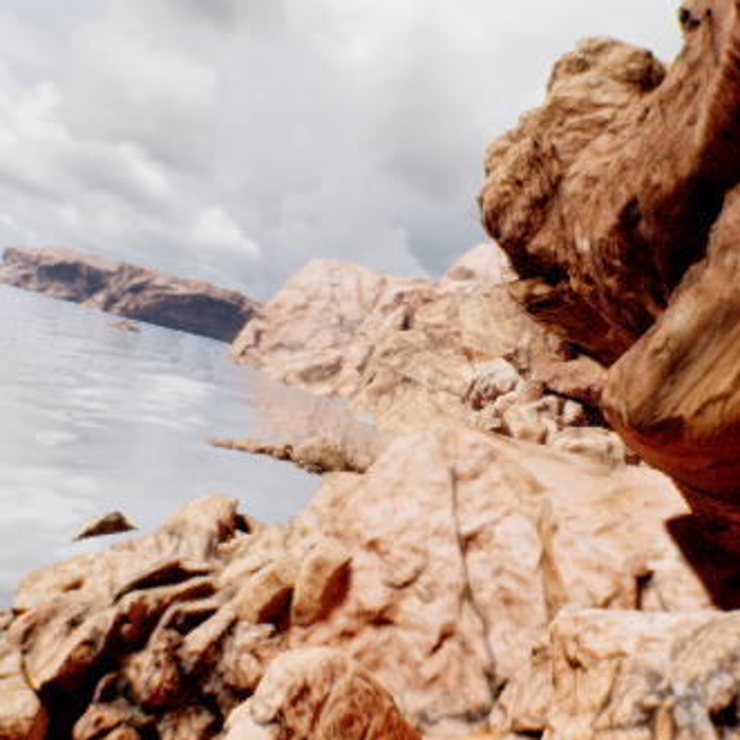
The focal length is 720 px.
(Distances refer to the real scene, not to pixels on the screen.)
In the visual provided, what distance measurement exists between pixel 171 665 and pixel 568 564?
10728 mm

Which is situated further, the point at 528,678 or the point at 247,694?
the point at 247,694

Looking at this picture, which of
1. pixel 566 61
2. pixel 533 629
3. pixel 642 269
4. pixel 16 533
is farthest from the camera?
pixel 566 61

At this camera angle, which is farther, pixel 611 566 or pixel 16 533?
pixel 16 533

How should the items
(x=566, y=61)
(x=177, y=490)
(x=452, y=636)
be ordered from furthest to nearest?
1. (x=566, y=61)
2. (x=177, y=490)
3. (x=452, y=636)

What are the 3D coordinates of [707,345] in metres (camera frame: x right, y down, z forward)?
(5.47, -0.41, 11.37)

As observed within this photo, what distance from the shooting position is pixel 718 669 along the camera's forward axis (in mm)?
10713

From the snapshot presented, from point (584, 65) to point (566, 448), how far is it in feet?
131

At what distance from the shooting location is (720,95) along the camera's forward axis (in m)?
10.5

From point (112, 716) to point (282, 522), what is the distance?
90.5 feet

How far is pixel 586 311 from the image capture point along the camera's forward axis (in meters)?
48.9

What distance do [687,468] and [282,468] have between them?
5056 centimetres

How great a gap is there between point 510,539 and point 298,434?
208 ft

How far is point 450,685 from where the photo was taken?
18.0 m

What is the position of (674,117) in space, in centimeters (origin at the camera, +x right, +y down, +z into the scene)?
(638, -530, 1466)

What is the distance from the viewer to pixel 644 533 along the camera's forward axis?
16313 millimetres

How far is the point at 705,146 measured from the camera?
11.3 metres

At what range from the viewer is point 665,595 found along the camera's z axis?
15.0 meters

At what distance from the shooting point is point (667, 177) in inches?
497

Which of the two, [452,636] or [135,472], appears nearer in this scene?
[452,636]

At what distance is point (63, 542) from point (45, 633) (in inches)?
550

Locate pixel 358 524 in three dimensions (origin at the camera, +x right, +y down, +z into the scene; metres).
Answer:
(-0.28, 4.32, 20.28)

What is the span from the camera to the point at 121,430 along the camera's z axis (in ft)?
199
